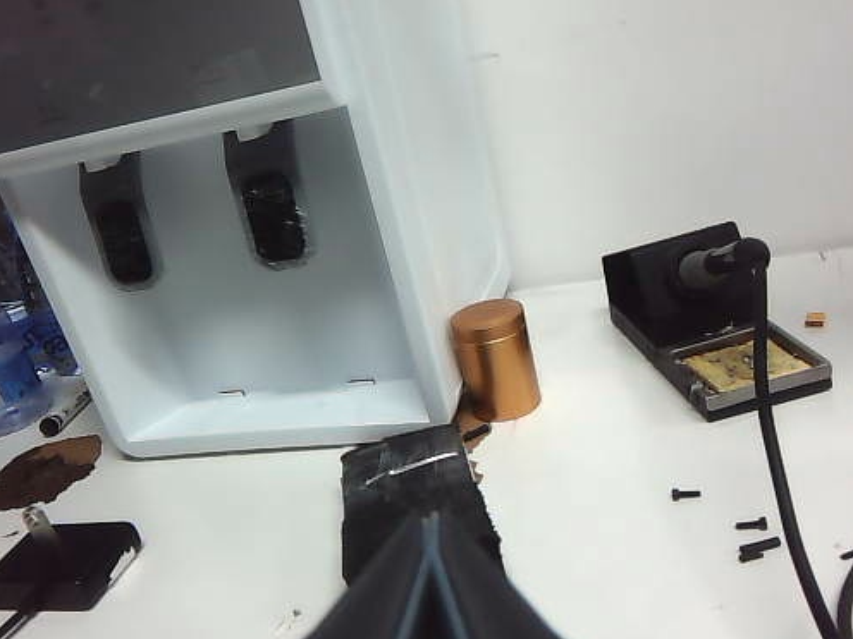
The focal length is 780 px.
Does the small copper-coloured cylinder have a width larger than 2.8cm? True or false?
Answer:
True.
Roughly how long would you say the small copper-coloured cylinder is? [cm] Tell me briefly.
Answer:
Probably 7.5cm.
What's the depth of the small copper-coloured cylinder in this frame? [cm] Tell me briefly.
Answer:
About 46.1cm from the camera.
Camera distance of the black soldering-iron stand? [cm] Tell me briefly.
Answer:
Estimated at 48.6cm.
